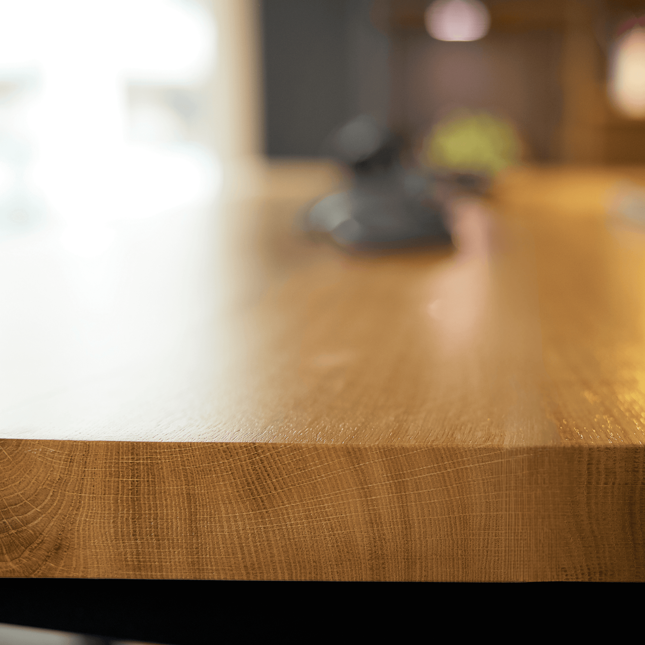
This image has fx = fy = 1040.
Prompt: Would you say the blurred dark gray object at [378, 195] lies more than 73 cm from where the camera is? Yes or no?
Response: Yes

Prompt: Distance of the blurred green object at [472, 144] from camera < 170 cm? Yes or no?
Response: No

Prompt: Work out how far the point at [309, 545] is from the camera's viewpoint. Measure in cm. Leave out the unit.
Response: 94.1

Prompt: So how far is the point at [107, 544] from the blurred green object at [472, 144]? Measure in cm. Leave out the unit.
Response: 177.0

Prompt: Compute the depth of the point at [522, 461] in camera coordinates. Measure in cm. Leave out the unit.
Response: 92.9

